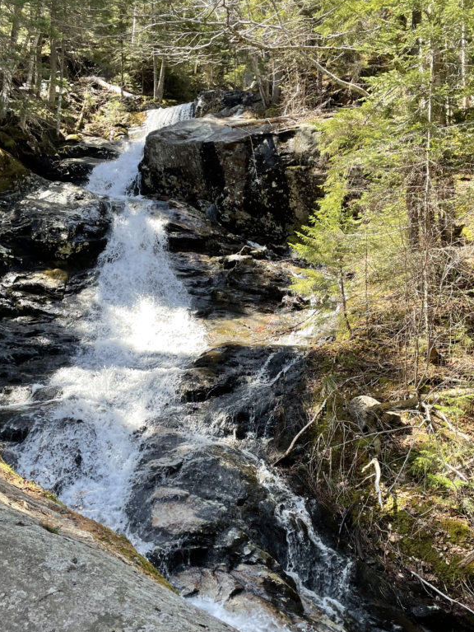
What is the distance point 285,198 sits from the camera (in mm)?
16896

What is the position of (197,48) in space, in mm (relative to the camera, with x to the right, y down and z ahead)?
(-562, -3872, 6762)

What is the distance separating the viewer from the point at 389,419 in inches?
281

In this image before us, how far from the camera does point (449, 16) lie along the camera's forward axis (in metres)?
6.24

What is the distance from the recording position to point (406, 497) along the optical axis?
645 centimetres

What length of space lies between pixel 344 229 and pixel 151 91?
29173 millimetres

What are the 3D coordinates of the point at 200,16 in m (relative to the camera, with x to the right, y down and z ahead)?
(-0.52, -4.28, 6.72)

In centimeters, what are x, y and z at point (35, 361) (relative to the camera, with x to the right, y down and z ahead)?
(-504, 116, 1121)

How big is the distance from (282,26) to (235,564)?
28.6 feet

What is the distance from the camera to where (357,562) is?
6.14m

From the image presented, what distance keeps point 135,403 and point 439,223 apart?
7.10 metres

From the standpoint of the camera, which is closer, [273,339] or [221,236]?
[273,339]

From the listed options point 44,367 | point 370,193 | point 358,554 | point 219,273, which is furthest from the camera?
point 219,273

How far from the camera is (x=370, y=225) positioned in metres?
7.79

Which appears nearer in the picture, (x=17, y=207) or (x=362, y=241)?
(x=362, y=241)

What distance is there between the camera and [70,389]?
10230mm

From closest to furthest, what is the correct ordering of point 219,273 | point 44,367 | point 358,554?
point 358,554, point 44,367, point 219,273

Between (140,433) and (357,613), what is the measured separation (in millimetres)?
5182

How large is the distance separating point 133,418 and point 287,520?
4.12 meters

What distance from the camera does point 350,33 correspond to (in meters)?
8.42

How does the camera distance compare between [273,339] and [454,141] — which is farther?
[273,339]

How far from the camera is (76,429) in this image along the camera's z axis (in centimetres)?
890

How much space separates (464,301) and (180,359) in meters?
7.08
